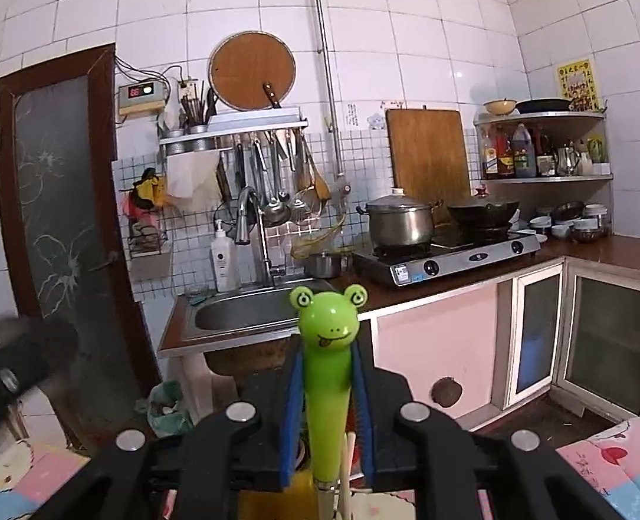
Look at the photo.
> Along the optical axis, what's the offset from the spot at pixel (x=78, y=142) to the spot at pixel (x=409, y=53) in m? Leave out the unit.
0.33
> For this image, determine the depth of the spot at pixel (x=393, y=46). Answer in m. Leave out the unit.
1.54
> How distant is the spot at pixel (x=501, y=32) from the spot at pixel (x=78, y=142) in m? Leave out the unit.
2.38
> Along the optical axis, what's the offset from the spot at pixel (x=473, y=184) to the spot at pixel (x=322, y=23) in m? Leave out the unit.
-0.35
